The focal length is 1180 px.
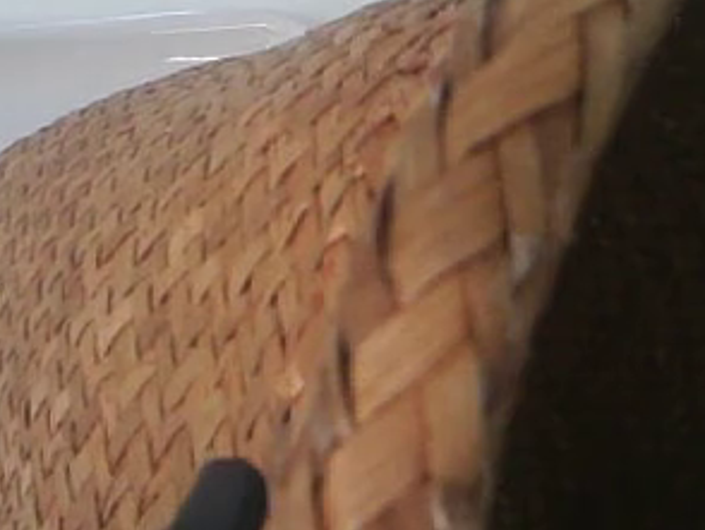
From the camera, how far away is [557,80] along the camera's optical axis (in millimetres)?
73

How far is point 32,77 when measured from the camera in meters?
0.368

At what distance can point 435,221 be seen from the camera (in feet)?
0.240

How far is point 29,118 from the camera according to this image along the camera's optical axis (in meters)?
0.362

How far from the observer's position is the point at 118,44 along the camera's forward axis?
0.393 meters

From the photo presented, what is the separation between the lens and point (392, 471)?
7.1cm

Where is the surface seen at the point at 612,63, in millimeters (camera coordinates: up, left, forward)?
(12, -16, 73)

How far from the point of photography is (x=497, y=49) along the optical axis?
75 mm

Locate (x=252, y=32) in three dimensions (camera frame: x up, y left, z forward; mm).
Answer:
(85, 36, 427)

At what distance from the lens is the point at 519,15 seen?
75mm

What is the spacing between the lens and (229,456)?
0.428 feet
